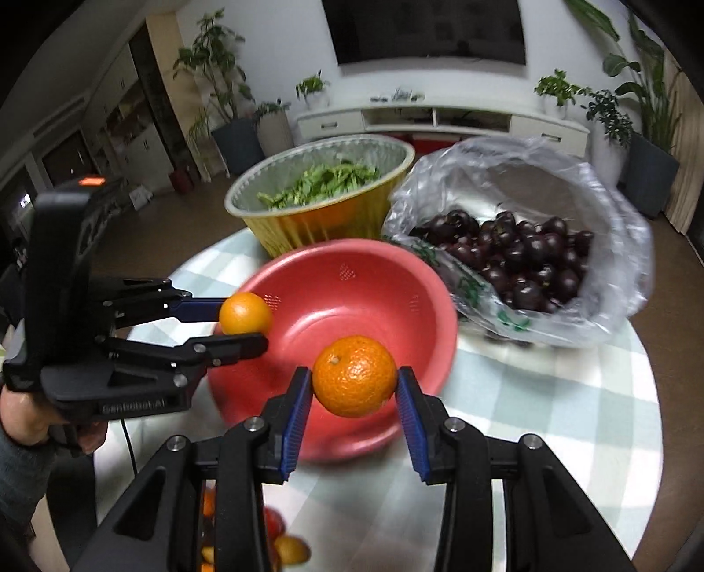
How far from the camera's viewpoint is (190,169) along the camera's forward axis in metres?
2.29

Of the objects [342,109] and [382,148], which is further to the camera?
[342,109]

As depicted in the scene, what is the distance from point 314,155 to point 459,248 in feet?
0.95

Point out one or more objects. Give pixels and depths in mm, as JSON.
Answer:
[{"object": "red bowl", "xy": [352, 308], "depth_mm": 267}, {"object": "orange", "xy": [244, 313], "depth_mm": 165}]

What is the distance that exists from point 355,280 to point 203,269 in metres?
0.27

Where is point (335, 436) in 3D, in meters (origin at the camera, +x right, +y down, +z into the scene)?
(-0.010, 0.075, 0.142)

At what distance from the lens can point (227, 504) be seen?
0.04 metres

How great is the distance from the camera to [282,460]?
0.07m

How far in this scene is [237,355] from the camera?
0.486ft

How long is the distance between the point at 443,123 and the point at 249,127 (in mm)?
1514

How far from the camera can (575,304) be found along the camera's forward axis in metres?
0.15

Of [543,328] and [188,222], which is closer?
[543,328]

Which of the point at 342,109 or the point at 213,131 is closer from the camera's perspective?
the point at 342,109

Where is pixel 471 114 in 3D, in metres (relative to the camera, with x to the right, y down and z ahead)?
(0.804, -1.296, 1.357)

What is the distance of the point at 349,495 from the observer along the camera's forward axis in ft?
0.52

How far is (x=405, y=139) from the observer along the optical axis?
1537mm

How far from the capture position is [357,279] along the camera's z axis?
26.2cm

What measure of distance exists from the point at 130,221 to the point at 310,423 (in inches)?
147.43
